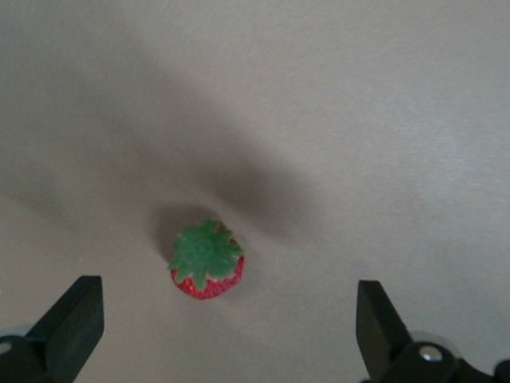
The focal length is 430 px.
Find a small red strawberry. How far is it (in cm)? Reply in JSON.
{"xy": [205, 267], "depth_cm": 18.1}
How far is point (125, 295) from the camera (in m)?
0.20
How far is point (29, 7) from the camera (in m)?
0.18
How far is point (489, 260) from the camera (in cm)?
20.5
